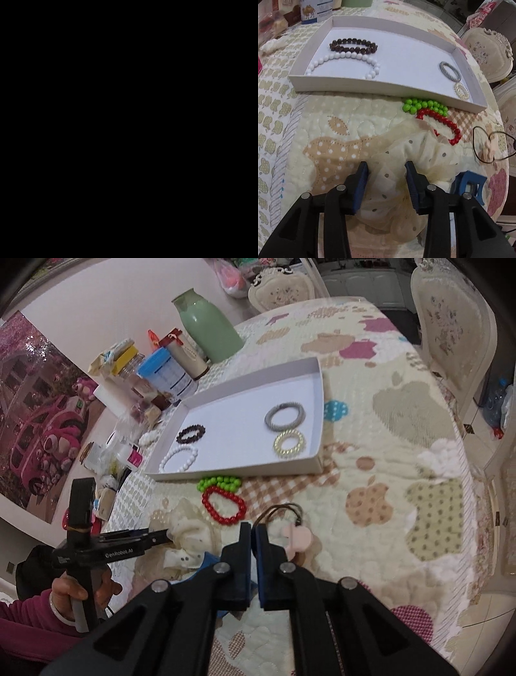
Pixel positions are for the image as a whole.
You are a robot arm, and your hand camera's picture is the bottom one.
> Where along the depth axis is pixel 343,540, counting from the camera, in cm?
Roughly 16 cm.
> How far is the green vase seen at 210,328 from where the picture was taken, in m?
Around 0.46 m.
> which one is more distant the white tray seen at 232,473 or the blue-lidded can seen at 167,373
Probably the blue-lidded can.
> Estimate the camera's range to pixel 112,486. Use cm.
Somewhere near 48 cm.
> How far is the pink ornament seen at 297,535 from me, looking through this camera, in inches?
7 in from the camera.
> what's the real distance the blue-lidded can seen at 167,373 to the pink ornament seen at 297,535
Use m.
Around 0.51 m.
